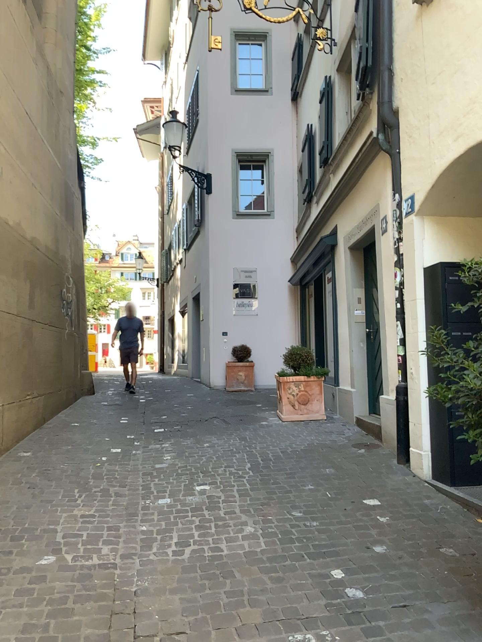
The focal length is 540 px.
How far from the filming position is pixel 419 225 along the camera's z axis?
4.43m

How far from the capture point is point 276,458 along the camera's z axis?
488 cm

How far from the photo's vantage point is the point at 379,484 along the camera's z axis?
4.10 m

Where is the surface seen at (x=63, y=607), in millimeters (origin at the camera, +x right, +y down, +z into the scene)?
(-824, 1325, 2477)

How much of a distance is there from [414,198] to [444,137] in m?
0.55

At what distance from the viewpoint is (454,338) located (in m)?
2.19

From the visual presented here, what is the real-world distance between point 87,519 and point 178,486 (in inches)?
33.3

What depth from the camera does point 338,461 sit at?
4703 mm

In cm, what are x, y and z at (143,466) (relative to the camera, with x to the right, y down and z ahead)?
(-88, 131, 477)

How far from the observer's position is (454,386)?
84.2 inches

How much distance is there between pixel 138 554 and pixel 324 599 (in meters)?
1.09

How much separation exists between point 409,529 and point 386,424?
174 centimetres

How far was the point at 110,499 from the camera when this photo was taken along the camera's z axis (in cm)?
393

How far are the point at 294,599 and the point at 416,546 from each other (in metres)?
0.91

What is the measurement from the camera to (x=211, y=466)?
4.73 meters

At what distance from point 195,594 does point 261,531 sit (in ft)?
2.61

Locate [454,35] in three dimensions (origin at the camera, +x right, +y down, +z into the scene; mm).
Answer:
(1482, -1984, 3758)

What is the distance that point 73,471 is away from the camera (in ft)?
15.0
